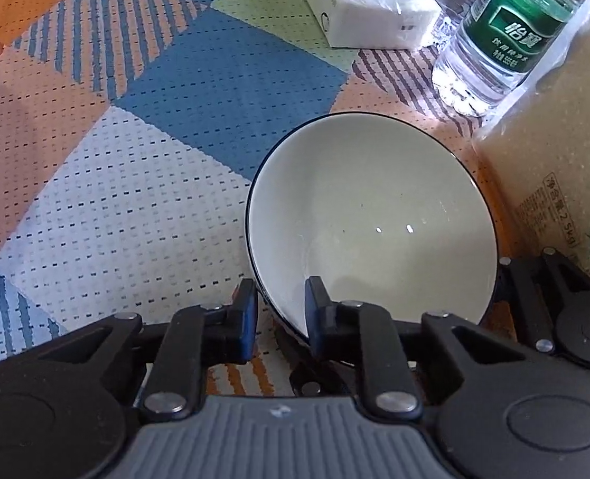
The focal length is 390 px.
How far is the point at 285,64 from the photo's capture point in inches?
10.27

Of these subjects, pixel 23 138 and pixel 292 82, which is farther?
pixel 292 82

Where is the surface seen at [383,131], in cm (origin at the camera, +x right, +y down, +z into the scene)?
(4.0, -4.7, 16.8)

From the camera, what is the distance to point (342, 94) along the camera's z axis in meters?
0.262

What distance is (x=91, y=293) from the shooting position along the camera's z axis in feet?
0.588

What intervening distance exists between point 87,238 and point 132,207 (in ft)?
0.099

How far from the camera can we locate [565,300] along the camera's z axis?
14.3 centimetres

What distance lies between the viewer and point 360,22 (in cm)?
25.6

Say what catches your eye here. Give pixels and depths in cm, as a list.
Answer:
- counter [178, 166]: 21.4 cm
- white bowl [374, 219]: 17.1 cm

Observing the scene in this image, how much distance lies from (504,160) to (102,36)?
0.298 m

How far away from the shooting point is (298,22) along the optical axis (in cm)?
28.1

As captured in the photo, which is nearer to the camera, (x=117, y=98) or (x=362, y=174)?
(x=362, y=174)

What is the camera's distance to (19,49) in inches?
8.45

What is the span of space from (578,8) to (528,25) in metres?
0.040

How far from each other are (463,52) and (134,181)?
237 mm

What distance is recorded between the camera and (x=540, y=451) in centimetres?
4.7

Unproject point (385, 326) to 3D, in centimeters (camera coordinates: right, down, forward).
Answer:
(2.2, 2.1, 9.2)

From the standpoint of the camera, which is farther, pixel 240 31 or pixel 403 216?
pixel 240 31
